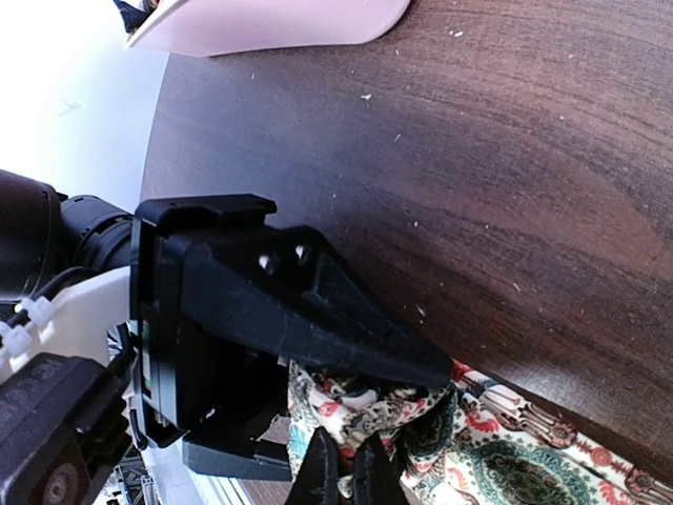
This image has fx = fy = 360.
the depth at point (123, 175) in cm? 53.9 cm
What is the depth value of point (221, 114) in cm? 25.9 cm
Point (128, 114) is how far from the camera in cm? 49.5 cm
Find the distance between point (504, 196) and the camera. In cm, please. 9.7 cm
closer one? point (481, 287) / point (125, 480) point (481, 287)
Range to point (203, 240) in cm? 9.3 cm
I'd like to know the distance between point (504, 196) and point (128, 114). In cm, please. 60.6 cm
